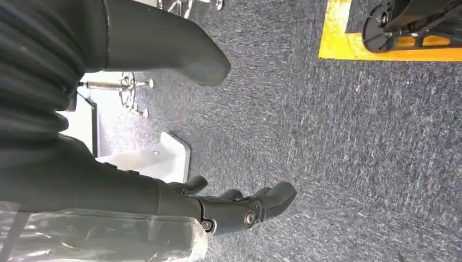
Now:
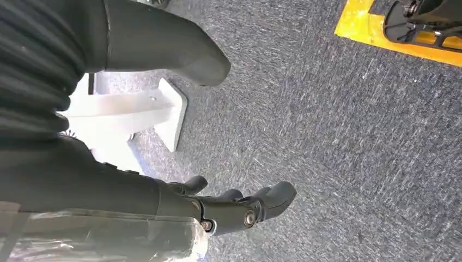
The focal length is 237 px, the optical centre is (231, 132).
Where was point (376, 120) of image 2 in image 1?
[380, 128]
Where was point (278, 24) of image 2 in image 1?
[265, 60]
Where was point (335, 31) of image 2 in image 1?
[319, 55]
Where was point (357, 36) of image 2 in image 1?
[340, 54]
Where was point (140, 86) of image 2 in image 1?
[143, 144]
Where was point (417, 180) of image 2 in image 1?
[443, 181]
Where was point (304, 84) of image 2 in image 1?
[301, 109]
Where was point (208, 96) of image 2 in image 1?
[210, 140]
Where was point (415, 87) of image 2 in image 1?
[410, 89]
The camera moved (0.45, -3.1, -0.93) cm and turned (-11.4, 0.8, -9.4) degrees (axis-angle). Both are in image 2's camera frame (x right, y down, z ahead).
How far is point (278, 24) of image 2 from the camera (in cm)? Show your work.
Match in image 1: (265, 60)
Lens distortion: small
Corrected for the turn = (265, 60) rotated by (11.4, -0.8, 9.4) degrees = (281, 12)
Disparity in y = 12 - 24 = -12 px
Pixels from centre = 12 - 132 = -120 px
Depth = (focal length * move down - pixels from centre * move ahead) / disparity = (237 * (-3.1) - (-120) * (-0.93)) / (-12) = (-734.7 - 111.6) / (-12) = -846.3 / (-12) = 70.5 cm
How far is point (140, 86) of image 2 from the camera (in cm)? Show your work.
Match in image 1: (143, 144)
Lens distortion: small
Corrected for the turn = (143, 144) rotated by (11.4, -0.8, 9.4) degrees = (141, 81)
Disparity in y = 81 - 86 = -5 px, too small to triangulate
Depth by eye: about 155.2 cm
